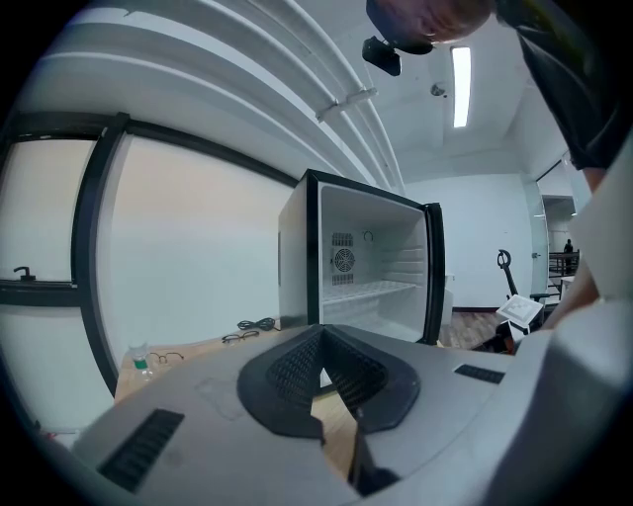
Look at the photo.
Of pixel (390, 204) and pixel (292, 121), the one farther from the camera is pixel (292, 121).
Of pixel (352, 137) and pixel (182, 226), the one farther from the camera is pixel (352, 137).
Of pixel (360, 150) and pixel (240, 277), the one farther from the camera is pixel (360, 150).
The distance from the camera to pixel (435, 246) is 16 in.
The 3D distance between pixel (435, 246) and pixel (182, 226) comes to 45 in.
